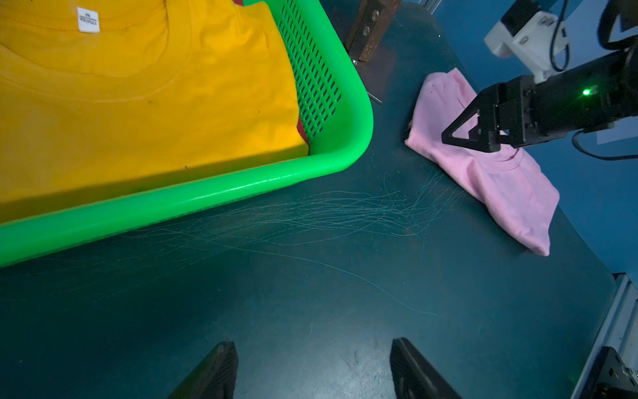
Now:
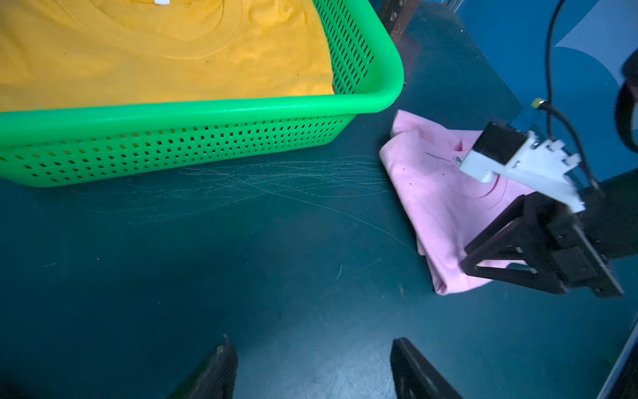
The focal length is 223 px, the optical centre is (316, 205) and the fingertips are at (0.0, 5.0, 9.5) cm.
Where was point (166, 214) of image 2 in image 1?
[107, 292]
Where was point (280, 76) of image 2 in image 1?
[238, 116]
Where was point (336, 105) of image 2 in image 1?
[298, 174]
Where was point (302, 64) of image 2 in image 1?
[264, 98]
